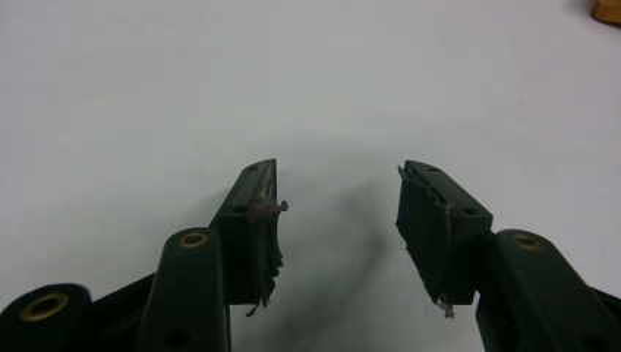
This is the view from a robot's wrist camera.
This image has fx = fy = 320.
### Which of these two is further from the camera: the spot at (510, 323), the spot at (456, 135)?
The spot at (456, 135)

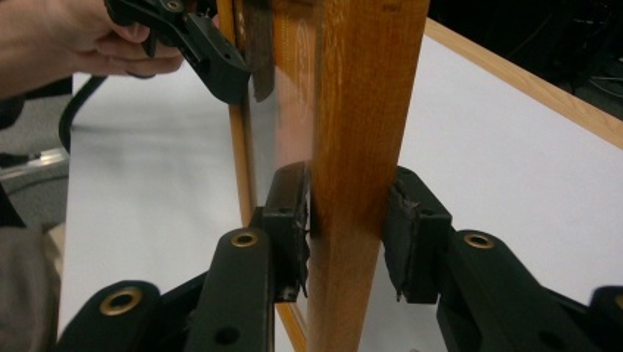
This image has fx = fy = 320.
### Which of these two is further from the camera: the spot at (356, 313), the spot at (365, 66)?
The spot at (356, 313)

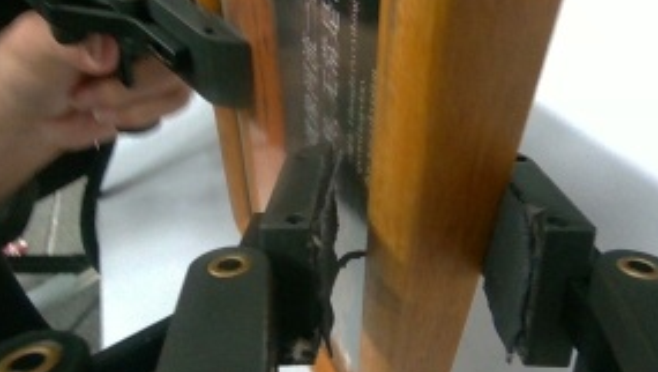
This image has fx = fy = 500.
### Which of these two is further from the camera: the spot at (141, 93), the spot at (308, 333)?
The spot at (141, 93)

